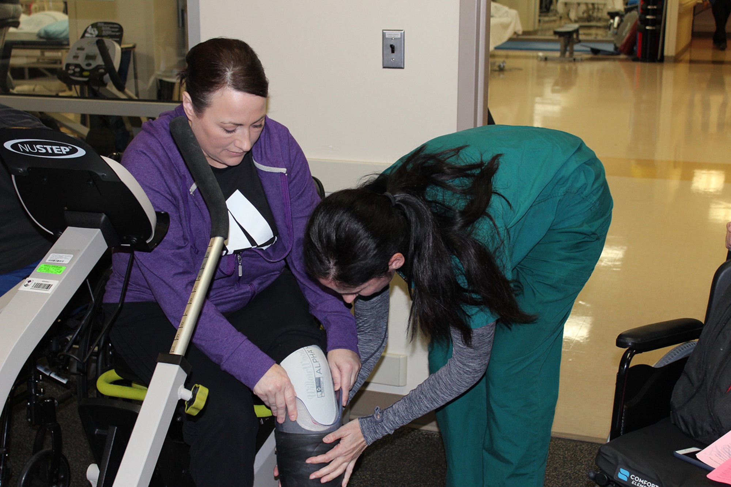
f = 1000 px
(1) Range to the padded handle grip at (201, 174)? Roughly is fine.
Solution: I'd estimate 184 cm.
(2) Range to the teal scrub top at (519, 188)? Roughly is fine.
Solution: I'd estimate 203 cm.
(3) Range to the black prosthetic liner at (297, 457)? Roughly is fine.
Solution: I'd estimate 204 cm.
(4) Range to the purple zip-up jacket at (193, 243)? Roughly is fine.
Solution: I'd estimate 218 cm.
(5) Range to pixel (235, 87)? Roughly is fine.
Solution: I'd estimate 204 cm.
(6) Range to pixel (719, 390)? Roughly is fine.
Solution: I'd estimate 214 cm.
